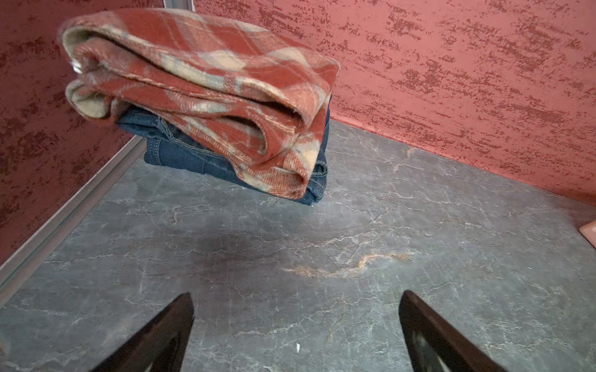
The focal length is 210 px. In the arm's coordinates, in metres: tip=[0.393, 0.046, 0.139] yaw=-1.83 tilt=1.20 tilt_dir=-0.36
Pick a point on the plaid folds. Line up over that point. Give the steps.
Plaid folds: at (209, 84)
Spot straight below the gripper: (259, 343)
Offset right in the image ≈ -0.068 m
Offset up in the image ≈ 0.132 m
Image right, in the arm's axes = (cos(yaw), sin(yaw)) = (cos(-1.83), sin(-1.83)) = (-0.256, -0.967)
Image up, in the arm's axes = (-sin(yaw), cos(yaw)) = (0.967, -0.256)
Move = offset right × image right + offset up × image up = -0.068 × (-0.256, -0.967) + 0.132 × (0.967, -0.256) = (0.145, 0.032) m
Target = tip + move = (0.393, 0.046) + (0.145, 0.032) = (0.538, 0.078) m
Length of the move = √(0.145² + 0.032²) = 0.148 m
Lined up before the move (within 0.02 m)? 0.148 ≥ 0.02, so no
